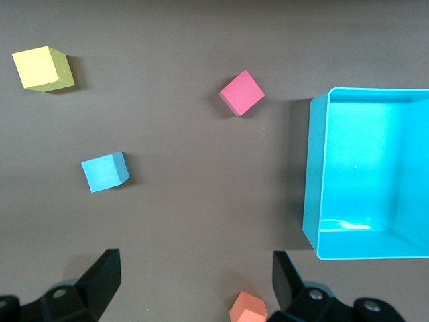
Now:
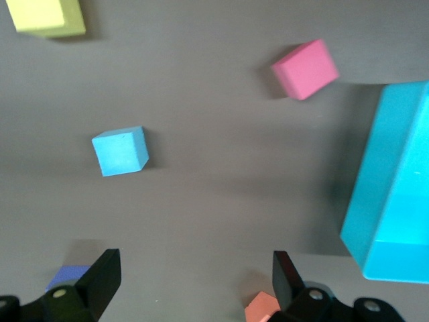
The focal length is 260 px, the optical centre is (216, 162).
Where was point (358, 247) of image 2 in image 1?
[312, 235]
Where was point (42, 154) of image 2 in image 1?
[43, 182]
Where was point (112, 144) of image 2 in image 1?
[97, 165]
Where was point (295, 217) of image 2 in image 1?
[259, 217]
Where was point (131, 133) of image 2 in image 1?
[111, 155]
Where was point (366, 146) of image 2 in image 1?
[307, 149]
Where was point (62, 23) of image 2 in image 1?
[57, 80]
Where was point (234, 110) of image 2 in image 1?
[194, 131]
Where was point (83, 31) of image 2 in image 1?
[73, 84]
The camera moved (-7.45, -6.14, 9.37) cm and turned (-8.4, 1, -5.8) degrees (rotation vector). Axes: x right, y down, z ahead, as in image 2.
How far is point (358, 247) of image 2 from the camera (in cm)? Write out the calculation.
Same point in image 1: (312, 235)
Lens distortion: small
With the camera's turn undone = (312, 235) rotated by (8.4, -1, 5.8) degrees = (298, 204)
Shift in x = 298 - 358 = -60 px
Pixels from centre = 298 - 216 = 82 px
Depth = (focal length * move right - pixels from centre * move ahead) / shift = (260 * (-7.45) - 82 * 9.37) / (-60) = (-1937 - 768.34) / (-60) = -2705.34 / (-60) = 45.1 cm
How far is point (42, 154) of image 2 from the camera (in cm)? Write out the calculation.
Same point in image 1: (43, 182)
Lens distortion: small
With the camera's turn undone = (43, 182) rotated by (8.4, -1, 5.8) degrees = (36, 126)
Shift in y = 126 - 154 = -28 px
Pixels from centre = 126 - 162 = -36 px
Depth = (focal length * move down - pixels from centre * move ahead) / shift = (260 * (-6.14) - (-36) * 9.37) / (-28) = (-1596.4 - (-337.32)) / (-28) = -1259.08 / (-28) = 45.0 cm
